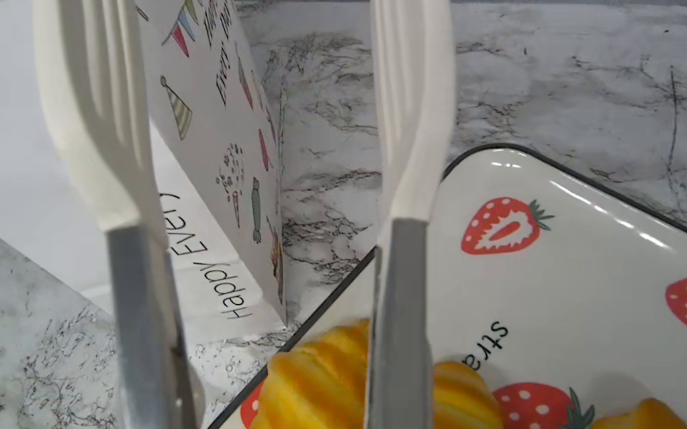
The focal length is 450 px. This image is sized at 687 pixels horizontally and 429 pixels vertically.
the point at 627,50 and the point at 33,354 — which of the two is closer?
the point at 33,354

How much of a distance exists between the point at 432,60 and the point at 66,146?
5.8 cm

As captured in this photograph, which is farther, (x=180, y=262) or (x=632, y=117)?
(x=632, y=117)

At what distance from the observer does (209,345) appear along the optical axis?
14.03 inches

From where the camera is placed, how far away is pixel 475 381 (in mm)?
280

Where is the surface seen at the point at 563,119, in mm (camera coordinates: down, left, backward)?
(-74, -185, -419)

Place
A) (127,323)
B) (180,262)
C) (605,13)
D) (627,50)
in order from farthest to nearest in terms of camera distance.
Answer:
(605,13) > (627,50) > (180,262) > (127,323)

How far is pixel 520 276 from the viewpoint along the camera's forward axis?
343 mm

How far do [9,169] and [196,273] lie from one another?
117 mm

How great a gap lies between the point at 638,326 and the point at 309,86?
1.171 ft

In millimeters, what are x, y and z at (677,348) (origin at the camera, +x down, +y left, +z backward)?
(80, -207, -303)

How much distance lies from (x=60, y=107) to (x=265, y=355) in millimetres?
303

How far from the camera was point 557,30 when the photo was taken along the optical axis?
477 millimetres

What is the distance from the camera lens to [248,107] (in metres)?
0.317

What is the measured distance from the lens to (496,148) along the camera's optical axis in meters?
0.390

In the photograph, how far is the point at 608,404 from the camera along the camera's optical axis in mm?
291

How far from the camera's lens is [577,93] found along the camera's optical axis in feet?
1.415

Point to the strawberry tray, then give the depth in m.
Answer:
(645, 261), 0.335 m
